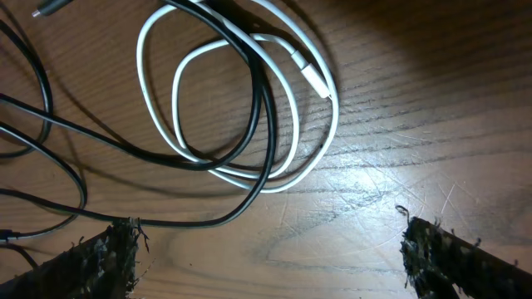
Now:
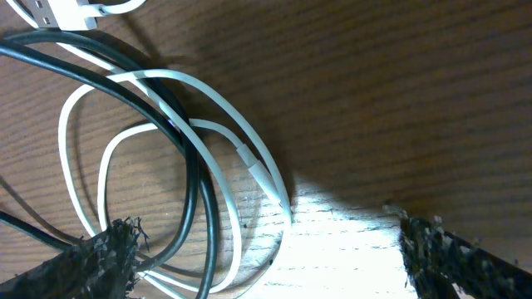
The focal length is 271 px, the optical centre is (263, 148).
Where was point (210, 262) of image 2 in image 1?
[269, 158]
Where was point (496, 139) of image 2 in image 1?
[514, 21]
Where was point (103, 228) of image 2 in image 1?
[180, 142]
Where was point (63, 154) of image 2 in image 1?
[142, 80]
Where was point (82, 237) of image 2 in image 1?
[161, 150]
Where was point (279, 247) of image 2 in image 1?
[327, 137]
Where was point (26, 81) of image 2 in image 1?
[99, 19]
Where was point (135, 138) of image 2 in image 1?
[200, 58]
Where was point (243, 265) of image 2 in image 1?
[297, 155]
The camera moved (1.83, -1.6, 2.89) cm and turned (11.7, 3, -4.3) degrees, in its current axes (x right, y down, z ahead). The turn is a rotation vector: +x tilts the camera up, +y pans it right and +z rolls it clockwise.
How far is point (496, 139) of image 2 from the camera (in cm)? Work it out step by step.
In image 1: (514, 21)
Lens distortion: small
With the camera's turn undone = (514, 21) rotated by (-11.7, -3, 4.3) degrees = (481, 103)
Disparity in y = 103 - 139 = -36 px
Pixels from centre = 103 - 148 = -45 px
Depth = (focal length * move down - pixels from centre * move ahead) / disparity = (271 * (-1.6) - (-45) * 2.89) / (-36) = (-433.6 - (-130.05)) / (-36) = -303.55 / (-36) = 8.4 cm
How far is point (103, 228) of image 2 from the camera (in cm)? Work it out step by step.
In image 1: (180, 142)
Lens distortion: small
With the camera's turn undone = (180, 142) rotated by (-11.7, -3, 4.3) degrees = (161, 191)
Disparity in x = 161 - 103 = 58 px
Pixels from centre = 161 - 263 = -102 px
Depth = (focal length * move right - pixels from centre * move ahead) / disparity = (271 * 1.83 - (-102) * 2.89) / 58 = (495.93 - (-294.78)) / 58 = 790.71 / 58 = 13.6 cm
